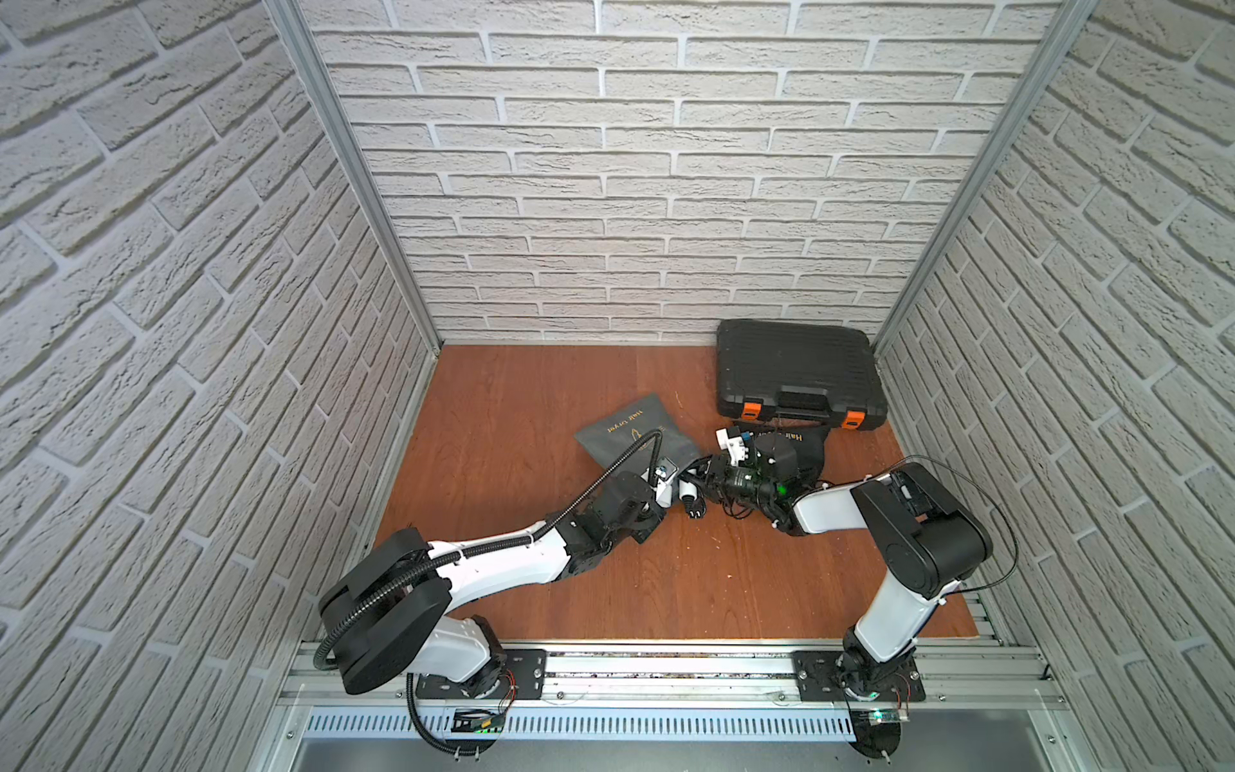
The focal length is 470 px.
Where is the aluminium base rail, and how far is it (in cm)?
(645, 695), 74.8 cm
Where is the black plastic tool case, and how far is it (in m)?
(839, 376), 1.069 m
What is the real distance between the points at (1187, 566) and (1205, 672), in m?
0.121
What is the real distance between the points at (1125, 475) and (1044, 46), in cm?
67.1
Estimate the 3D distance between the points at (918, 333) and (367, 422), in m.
1.254
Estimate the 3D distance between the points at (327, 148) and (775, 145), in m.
0.815
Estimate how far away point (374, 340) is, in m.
0.988
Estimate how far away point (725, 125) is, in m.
0.844
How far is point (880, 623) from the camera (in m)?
0.613
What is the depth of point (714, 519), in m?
0.927
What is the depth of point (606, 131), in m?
0.858
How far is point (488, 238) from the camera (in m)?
1.036
